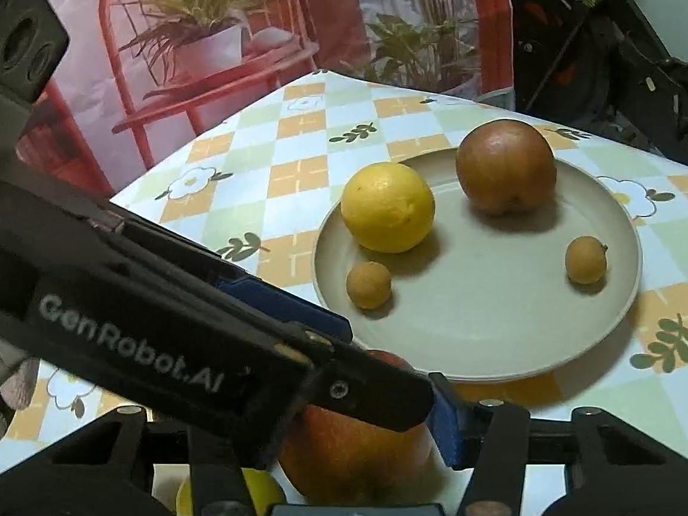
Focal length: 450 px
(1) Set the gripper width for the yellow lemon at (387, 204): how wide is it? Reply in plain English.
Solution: In reality, the yellow lemon at (387, 204) is 5.2 centimetres wide.
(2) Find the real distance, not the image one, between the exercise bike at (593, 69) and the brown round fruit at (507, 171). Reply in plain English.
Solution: The Euclidean distance from the exercise bike at (593, 69) to the brown round fruit at (507, 171) measures 89.6 centimetres.
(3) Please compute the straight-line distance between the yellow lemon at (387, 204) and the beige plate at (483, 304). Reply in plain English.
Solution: Between the yellow lemon at (387, 204) and the beige plate at (483, 304), the distance is 7.7 centimetres.
